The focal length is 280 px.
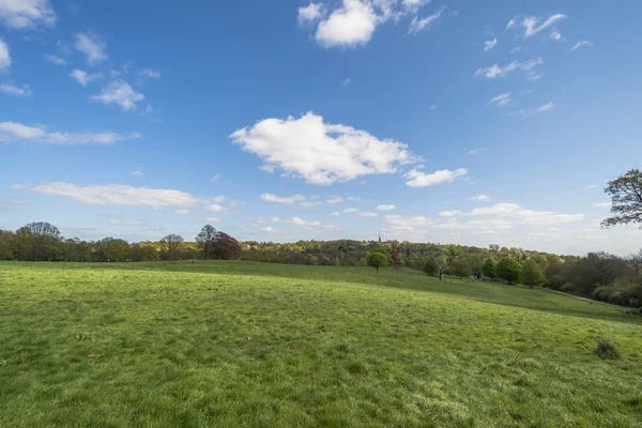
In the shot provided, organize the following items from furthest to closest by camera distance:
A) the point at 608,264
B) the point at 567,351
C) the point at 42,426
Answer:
1. the point at 608,264
2. the point at 567,351
3. the point at 42,426

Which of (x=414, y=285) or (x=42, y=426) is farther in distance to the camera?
(x=414, y=285)

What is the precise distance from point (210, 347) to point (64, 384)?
4.21 m

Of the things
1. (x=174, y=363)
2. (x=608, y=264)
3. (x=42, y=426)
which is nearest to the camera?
(x=42, y=426)

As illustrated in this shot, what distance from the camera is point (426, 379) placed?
809 cm

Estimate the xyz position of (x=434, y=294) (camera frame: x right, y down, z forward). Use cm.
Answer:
(1496, 1060, 3650)

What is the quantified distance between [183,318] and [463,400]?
13277mm

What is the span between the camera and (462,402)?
6812 mm

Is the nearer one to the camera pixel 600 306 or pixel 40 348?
pixel 40 348

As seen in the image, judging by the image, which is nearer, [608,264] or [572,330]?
[572,330]

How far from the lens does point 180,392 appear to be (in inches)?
267

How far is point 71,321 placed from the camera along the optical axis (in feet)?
41.5

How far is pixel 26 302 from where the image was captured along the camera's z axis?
15.7 meters

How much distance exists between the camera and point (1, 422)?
5.24 m

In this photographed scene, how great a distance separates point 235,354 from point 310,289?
19.0 metres

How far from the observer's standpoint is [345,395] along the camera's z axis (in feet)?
23.0

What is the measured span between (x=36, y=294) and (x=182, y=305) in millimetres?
9494

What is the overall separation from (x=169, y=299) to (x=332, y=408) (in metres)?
17.0

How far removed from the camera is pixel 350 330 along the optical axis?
13.8m

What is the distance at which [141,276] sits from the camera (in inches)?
1220

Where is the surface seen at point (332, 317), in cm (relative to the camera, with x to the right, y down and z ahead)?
(67, 612, 1648)

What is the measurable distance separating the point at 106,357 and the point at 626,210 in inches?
1836

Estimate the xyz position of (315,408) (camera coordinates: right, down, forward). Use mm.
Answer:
(-135, 4442, 6359)
